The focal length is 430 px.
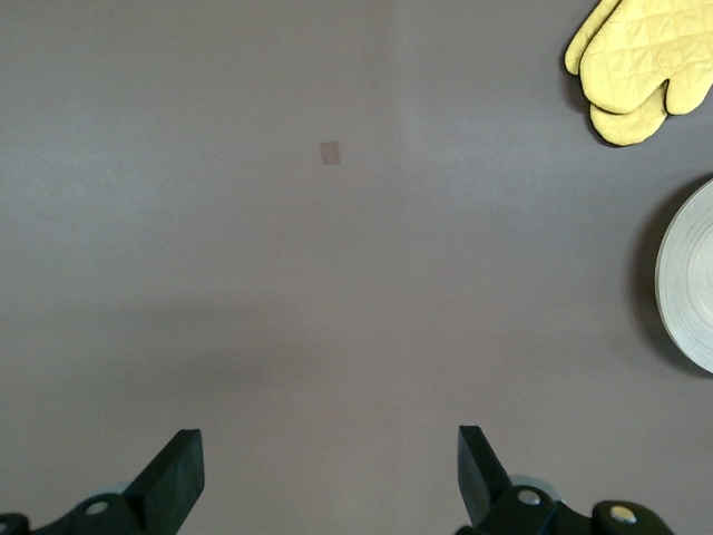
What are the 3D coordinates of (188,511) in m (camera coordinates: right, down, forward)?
(-0.055, 0.077, 0.138)

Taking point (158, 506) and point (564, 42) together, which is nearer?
point (158, 506)

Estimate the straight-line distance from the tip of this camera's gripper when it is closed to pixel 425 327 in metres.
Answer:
0.449

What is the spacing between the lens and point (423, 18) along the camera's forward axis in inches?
21.91

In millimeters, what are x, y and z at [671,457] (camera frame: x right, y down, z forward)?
(458, 272, 630)

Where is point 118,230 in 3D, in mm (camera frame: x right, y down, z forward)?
(-325, -57, 578)

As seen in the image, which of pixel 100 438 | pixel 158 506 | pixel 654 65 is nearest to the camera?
pixel 158 506

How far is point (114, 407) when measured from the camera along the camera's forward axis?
0.605 m

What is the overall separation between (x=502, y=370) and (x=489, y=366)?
0.021 m

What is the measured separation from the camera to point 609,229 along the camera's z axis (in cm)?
59.1

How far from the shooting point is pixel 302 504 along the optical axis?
24.68 inches

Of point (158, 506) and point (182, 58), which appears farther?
point (182, 58)

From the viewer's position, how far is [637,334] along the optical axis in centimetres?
60.9

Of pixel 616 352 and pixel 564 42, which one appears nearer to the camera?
pixel 564 42

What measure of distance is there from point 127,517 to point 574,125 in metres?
0.638

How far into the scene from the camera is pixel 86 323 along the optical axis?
1.939 ft

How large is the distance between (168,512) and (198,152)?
524 mm

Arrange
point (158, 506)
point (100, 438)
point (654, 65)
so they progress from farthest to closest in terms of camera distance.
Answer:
point (100, 438), point (654, 65), point (158, 506)

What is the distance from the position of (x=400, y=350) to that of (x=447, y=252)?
15.1 centimetres

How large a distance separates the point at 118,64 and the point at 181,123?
10.8 cm

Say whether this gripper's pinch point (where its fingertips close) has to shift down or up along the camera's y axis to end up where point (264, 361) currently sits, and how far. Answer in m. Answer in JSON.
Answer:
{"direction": "down", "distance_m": 0.062}

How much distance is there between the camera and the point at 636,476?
63.3 centimetres

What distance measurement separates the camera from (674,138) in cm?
57.9

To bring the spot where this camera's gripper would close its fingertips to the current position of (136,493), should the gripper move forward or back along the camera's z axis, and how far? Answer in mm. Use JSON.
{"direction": "back", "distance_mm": 50}

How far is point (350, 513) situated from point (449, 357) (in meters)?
0.274

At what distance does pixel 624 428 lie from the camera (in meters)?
0.624

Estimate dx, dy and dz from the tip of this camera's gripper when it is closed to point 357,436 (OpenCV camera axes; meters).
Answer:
(0.006, 0.172, 0.452)
